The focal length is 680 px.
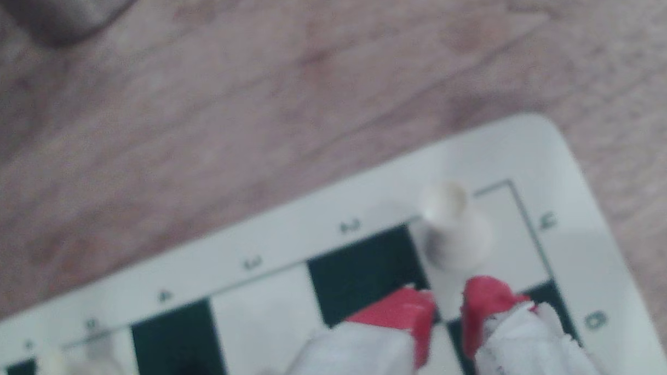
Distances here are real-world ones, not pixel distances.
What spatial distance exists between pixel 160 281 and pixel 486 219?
0.412ft

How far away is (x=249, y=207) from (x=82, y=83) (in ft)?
0.437

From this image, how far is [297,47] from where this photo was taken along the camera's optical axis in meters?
0.288

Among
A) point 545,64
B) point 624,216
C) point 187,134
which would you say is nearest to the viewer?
point 624,216

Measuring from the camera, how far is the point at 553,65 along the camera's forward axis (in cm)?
24.6

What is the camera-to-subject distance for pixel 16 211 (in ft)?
0.983

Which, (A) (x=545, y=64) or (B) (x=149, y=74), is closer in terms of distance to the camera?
(A) (x=545, y=64)

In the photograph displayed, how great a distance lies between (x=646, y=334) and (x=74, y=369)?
0.648 feet

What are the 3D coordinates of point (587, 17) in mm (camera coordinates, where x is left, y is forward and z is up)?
(-102, 252, 69)

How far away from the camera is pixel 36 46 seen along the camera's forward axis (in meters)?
0.354

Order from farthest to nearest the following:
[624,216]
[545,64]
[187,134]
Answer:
[187,134] → [545,64] → [624,216]

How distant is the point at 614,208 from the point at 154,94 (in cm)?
20.6

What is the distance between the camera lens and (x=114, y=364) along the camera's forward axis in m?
0.238

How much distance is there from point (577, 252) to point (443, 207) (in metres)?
0.048

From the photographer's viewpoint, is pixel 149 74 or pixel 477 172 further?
pixel 149 74

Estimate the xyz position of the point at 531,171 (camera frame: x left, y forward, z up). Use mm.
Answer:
(-69, 230, 6)

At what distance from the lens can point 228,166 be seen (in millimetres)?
270

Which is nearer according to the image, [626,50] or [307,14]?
[626,50]

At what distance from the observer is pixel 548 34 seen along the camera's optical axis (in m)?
0.253

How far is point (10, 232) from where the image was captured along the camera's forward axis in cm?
29.5

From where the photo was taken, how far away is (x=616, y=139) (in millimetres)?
225

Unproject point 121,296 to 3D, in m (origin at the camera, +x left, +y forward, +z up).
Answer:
(0.087, 0.257, -0.044)

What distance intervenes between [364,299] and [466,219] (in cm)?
4.5
